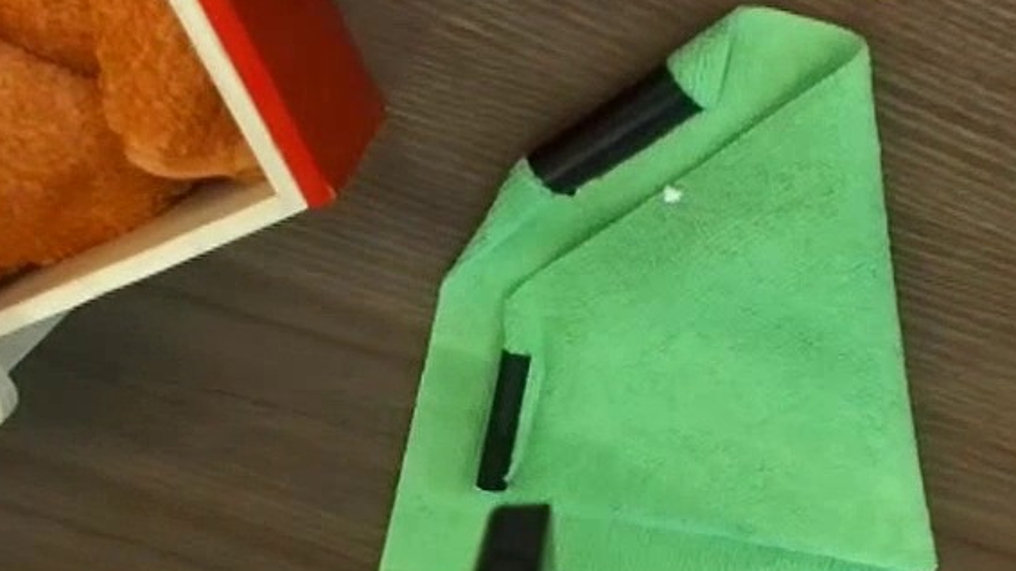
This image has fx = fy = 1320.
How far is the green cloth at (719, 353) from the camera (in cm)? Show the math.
Actual span ≈ 15.8 cm
Opposite edges: (419, 394), (898, 330)
Span in pixels = √((898 − 419)² + (394 − 330)²) = 483 px
Depth = focal length × actual span / span in pixels = 1320 × 15.8 / 483 = 43.2 cm
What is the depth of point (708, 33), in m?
0.37
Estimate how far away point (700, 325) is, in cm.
41.7
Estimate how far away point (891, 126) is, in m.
0.39
